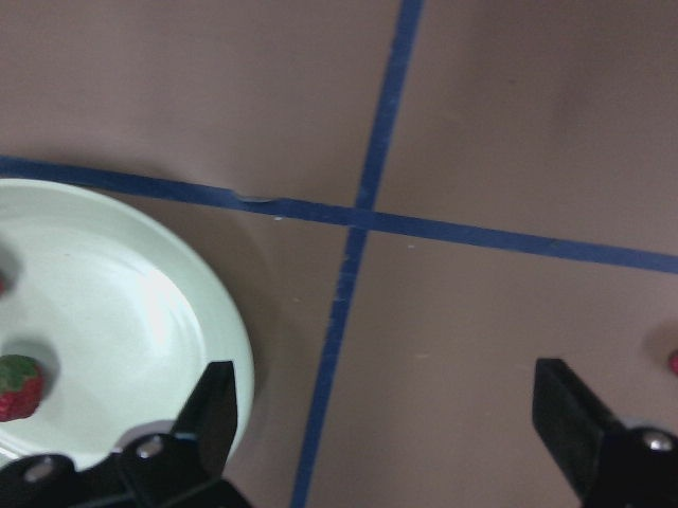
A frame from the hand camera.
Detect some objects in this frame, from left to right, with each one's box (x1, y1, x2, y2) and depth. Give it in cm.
1. white plate: [0, 179, 253, 468]; 25.2 cm
2. red strawberry: [0, 355, 43, 422]; 24.3 cm

